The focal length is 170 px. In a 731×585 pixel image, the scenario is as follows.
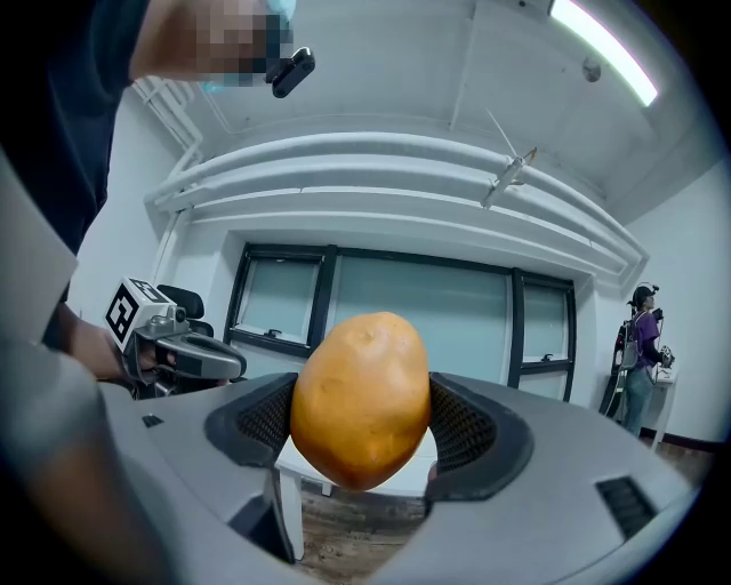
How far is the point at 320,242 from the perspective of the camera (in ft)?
4.77

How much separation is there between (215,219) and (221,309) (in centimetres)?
89.9

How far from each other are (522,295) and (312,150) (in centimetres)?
195.6

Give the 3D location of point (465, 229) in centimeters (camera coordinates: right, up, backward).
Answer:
(75.3, 45.8, -116.2)

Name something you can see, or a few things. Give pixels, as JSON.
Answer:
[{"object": "potato", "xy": [360, 393]}]

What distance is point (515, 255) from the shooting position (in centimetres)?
111.7

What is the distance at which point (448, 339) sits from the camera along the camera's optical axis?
52.63 inches

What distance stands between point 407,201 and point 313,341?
1270 millimetres

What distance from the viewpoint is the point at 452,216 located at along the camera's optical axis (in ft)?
3.83

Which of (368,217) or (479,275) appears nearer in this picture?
(368,217)

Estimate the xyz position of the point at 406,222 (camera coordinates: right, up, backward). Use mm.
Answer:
(294, 492, -1195)

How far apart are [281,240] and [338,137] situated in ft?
3.44

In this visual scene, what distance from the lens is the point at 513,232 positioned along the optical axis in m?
1.14

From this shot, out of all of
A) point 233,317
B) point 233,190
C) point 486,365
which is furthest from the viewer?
point 233,317

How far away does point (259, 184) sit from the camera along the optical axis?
100.0 centimetres

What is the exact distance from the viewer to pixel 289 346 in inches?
51.83

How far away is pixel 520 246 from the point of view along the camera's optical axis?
1.10 m

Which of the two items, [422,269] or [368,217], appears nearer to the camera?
[368,217]
